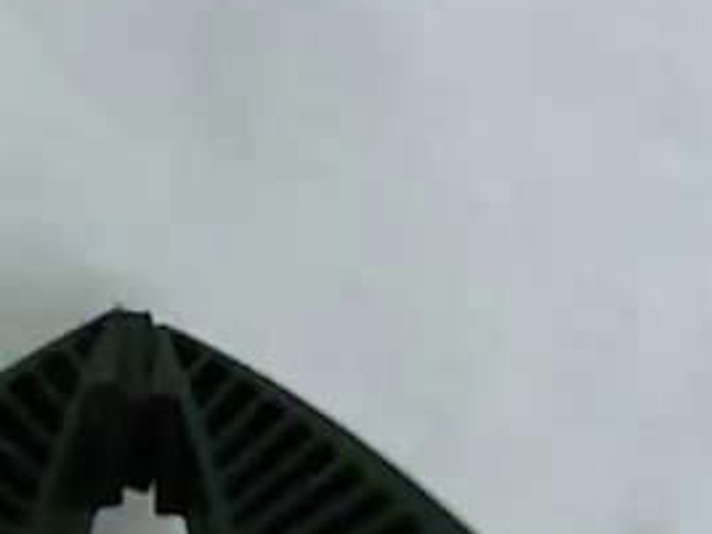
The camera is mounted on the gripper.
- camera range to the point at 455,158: 130 mm
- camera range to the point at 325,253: 130 mm
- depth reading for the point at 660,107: 132 mm
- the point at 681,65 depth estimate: 132 mm
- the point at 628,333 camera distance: 134 mm
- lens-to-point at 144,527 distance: 130 mm
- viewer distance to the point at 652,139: 133 mm
